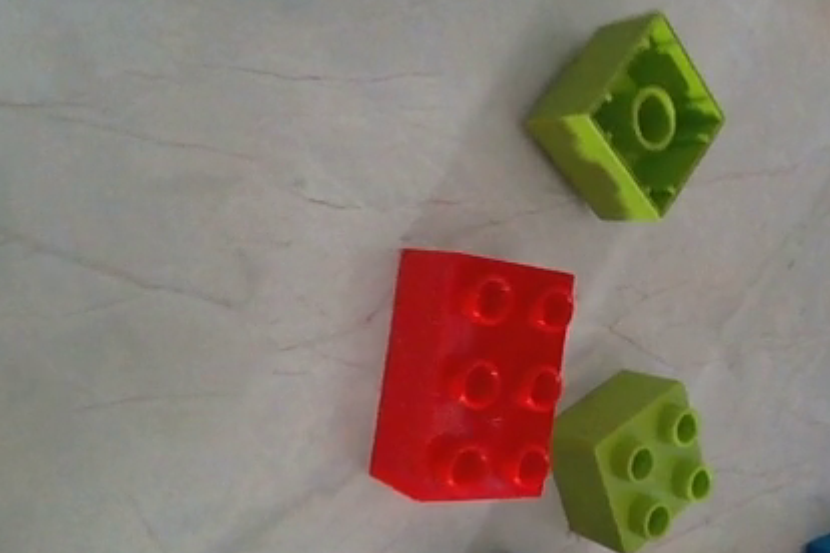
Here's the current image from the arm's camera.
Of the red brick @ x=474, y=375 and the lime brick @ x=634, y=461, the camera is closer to the red brick.
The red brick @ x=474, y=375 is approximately 0.036 m in width.
